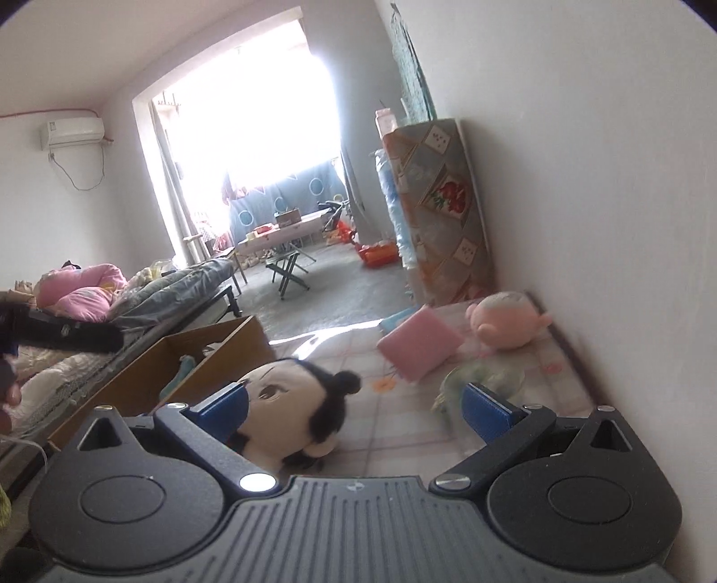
Q: At which pixel can you see the patterned mat, and how far away, in inches?
A: (403,431), 13.9 in
Q: Quick one: depth of pixel (254,406) in inches?
A: 12.3 in
Q: If I drew a straight line from pixel (576,498) to pixel (433,50), how long would it be in inches?
A: 40.4 in
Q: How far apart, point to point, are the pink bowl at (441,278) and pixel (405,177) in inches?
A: I can't find the pink bowl in this picture.
